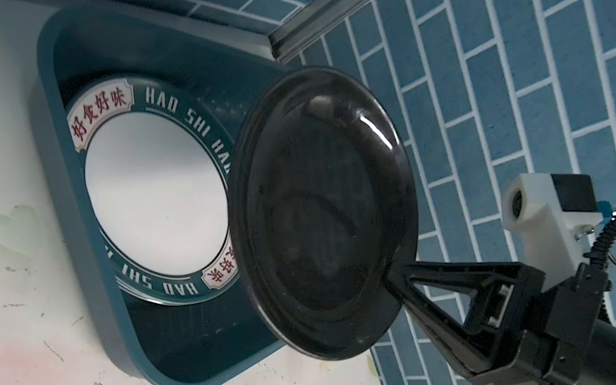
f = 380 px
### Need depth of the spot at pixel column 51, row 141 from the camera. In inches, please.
9.7 in

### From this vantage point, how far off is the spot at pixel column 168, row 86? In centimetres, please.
34.3 cm

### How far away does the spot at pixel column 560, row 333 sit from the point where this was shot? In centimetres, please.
18.7 cm

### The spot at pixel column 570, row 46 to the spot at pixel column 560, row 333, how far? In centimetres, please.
37.5 cm

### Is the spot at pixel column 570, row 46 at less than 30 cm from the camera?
no

